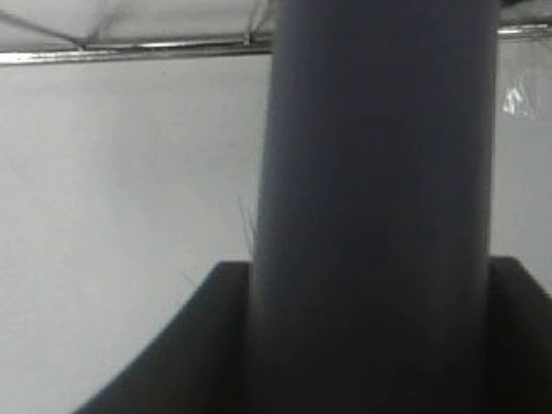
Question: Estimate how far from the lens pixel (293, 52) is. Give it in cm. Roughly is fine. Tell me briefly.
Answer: Looks like 9 cm.

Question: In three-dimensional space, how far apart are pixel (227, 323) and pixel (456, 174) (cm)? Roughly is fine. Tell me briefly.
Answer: Roughly 3 cm in a straight line.

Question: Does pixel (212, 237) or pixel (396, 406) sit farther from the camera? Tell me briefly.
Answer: Pixel (212, 237).

